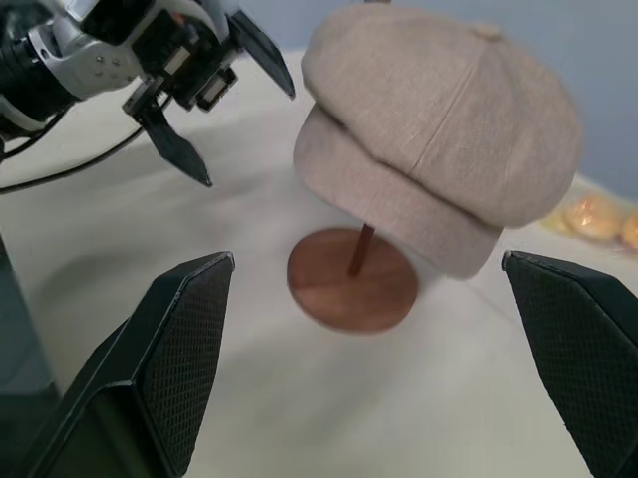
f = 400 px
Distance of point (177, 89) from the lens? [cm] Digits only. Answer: 27.7
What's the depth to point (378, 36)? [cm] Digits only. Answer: 22.0
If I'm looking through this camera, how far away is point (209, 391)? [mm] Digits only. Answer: 82
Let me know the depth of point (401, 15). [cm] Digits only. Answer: 23.0
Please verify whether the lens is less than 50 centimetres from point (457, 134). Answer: yes
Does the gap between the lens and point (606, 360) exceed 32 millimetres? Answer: yes
